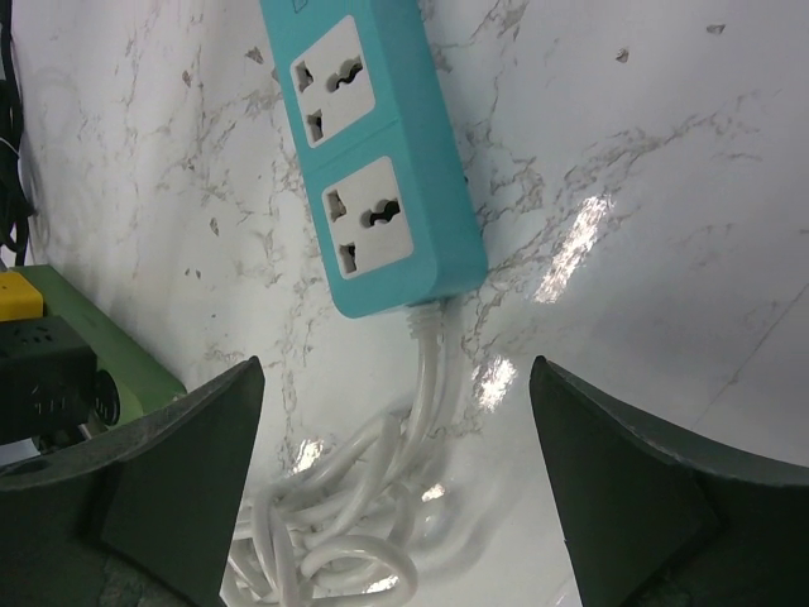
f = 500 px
Would an arrow drawn from the gripper pointing toward the green power strip at (147, 386) aim to the left or right?
Answer:
Left
From the camera's view, which of the two is not the rightmost: the green power strip at (147, 386) or the teal power strip at (397, 228)?
Answer:
The green power strip
